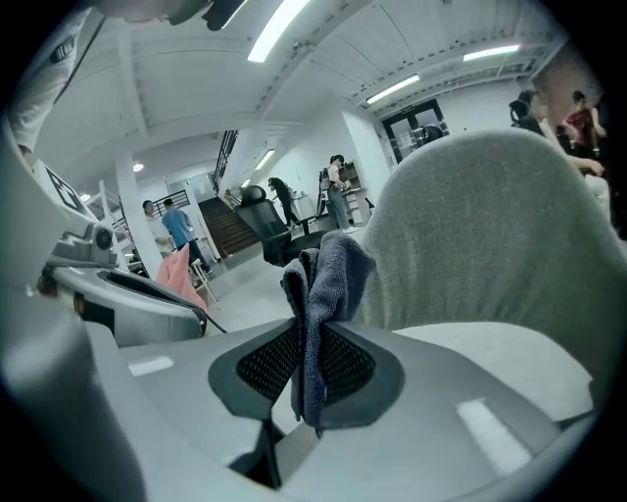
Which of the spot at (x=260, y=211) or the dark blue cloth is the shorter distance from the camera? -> the dark blue cloth
